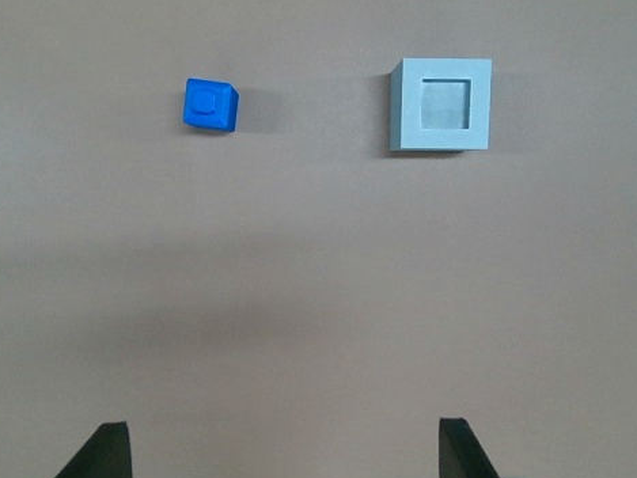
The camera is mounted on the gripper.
Give the depth of the point at (x=2, y=284) relative to the camera. I need it in m. Digits only.
Answer: 0.623
Between the point at (x=2, y=284) and the point at (x=53, y=265), what's the distance? I need it in m. Digits only.
Answer: 0.067
Find the real distance, not the image one, between the point at (x=2, y=205) and the point at (x=15, y=399). I need it in m. Digits only.
Answer: 0.238
What's the depth to the point at (x=152, y=284)? I need it in m. Digits only.
Answer: 0.626
Camera-to-point at (x=15, y=399) range? I need it in m. Digits only.
Answer: 0.639
Camera distance of the point at (x=543, y=19)? I need it in m. Digits only.
Answer: 0.597
What is the true 3D distance from the point at (x=158, y=209) to the point at (x=152, y=284)? I need it in m. Digits only.
Answer: 0.090
